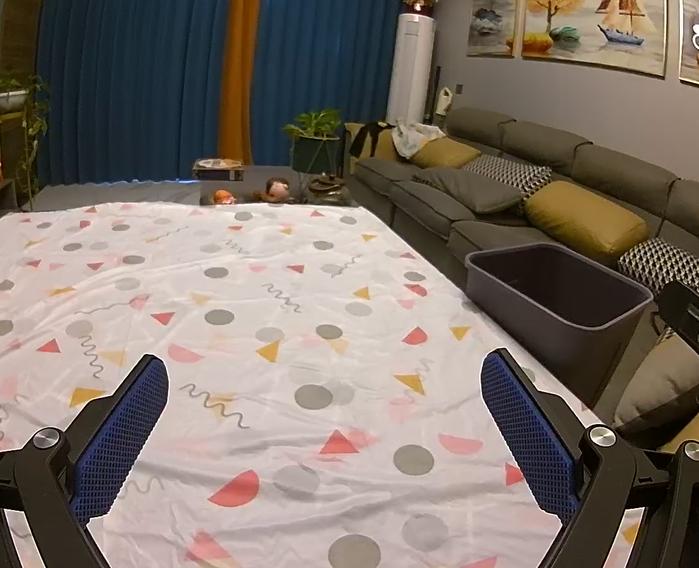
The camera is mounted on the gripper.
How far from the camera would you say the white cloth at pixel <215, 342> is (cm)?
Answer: 36.1
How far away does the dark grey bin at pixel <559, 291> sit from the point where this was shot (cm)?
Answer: 59.7
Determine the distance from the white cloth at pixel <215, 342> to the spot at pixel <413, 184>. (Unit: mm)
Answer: 1994
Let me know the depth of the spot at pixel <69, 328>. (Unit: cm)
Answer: 32.6
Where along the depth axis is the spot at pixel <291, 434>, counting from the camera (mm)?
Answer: 281
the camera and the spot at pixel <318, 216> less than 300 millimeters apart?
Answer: No.
